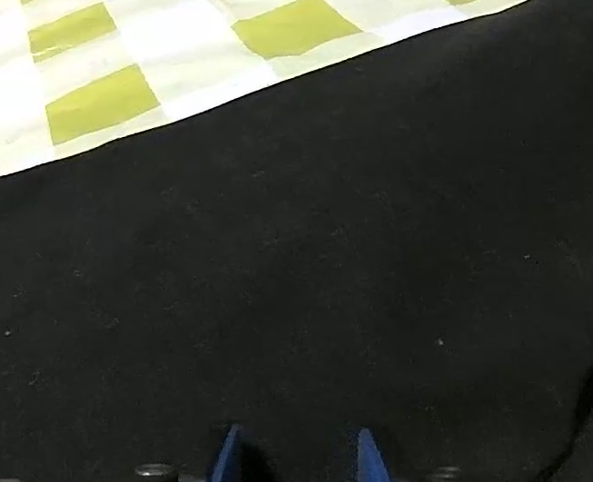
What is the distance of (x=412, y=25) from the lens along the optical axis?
0.339 m

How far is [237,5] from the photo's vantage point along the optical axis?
38.5 centimetres

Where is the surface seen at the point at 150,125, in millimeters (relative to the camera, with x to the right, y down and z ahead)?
(-68, -54, 307)

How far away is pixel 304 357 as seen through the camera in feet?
0.553

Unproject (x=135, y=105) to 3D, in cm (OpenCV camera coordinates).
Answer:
(-7.9, -6.7, 32.3)

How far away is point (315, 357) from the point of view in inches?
6.62

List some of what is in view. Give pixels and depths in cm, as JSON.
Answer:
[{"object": "checkered bed", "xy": [132, 15], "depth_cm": 40.5}]

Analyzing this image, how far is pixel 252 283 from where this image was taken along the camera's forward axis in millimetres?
186

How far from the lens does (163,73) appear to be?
0.343 metres

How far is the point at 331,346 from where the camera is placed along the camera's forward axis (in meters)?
0.169

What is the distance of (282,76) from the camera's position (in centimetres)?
31.7
